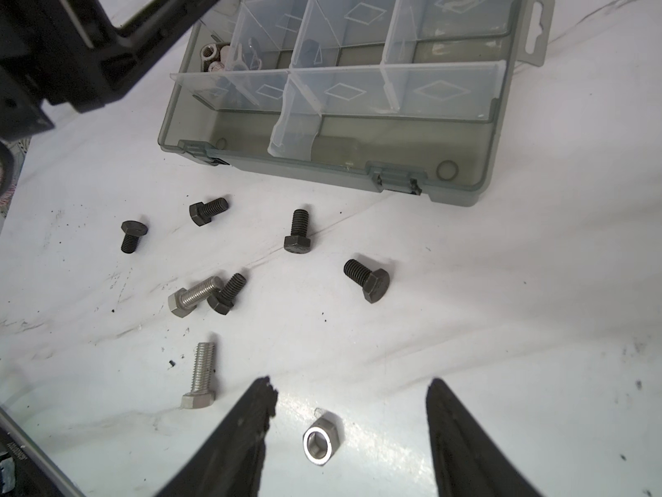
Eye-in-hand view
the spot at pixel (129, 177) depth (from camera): 378 millimeters.
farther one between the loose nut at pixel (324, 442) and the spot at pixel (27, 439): The spot at pixel (27, 439).
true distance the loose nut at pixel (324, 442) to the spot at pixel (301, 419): 24 millimeters.
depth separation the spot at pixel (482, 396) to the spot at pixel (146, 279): 157 millimeters.
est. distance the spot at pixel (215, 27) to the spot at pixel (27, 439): 529 millimeters.
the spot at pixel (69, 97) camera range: 110 millimeters.
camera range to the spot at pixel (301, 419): 230 millimeters.
